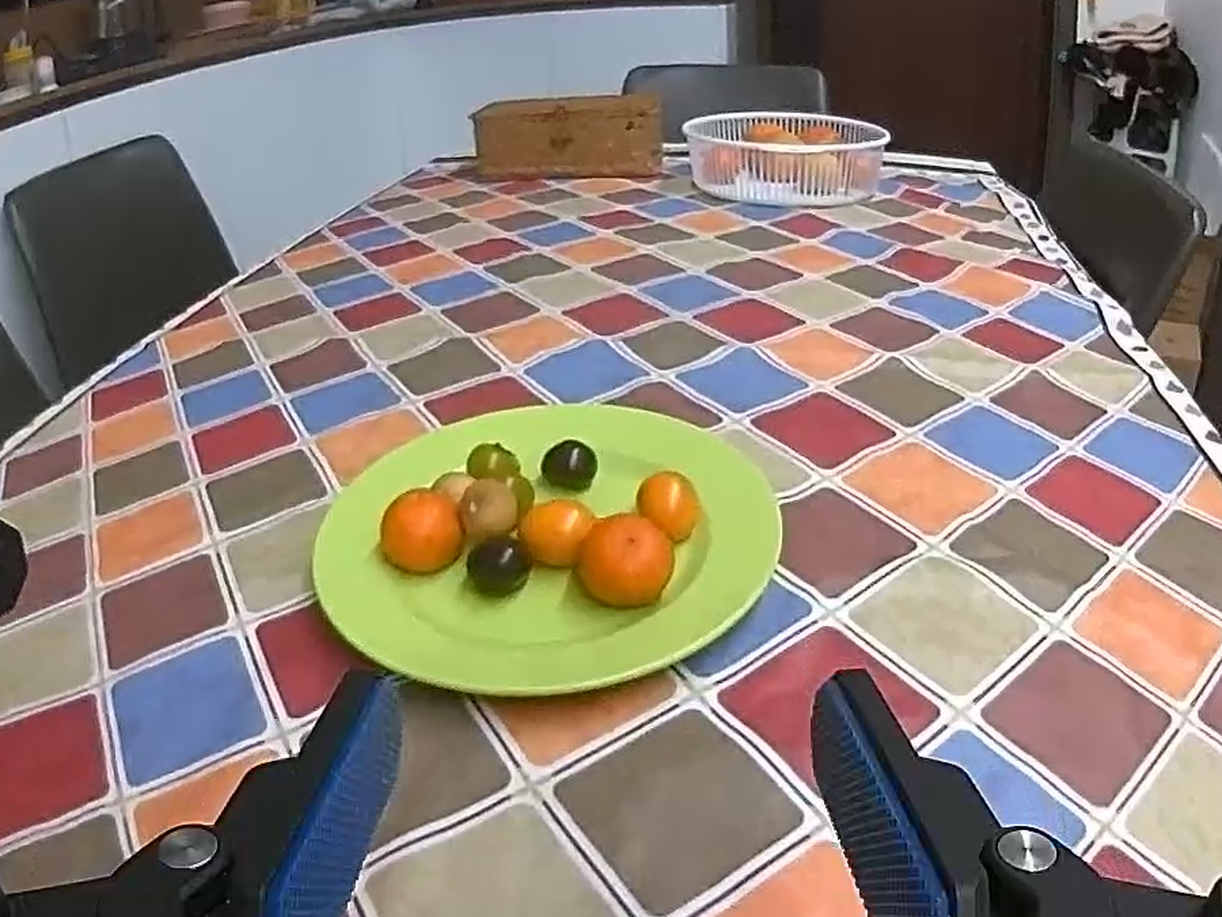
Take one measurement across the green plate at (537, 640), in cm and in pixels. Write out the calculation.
True size ~ 21.6 cm
Edge pixels: (312, 558), (779, 543)
Size in pixels = sqrt((779 - 312)**2 + (558 - 543)**2) = 467 px
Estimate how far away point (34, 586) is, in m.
0.393
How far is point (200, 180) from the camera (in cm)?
137.3
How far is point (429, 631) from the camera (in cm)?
34.4
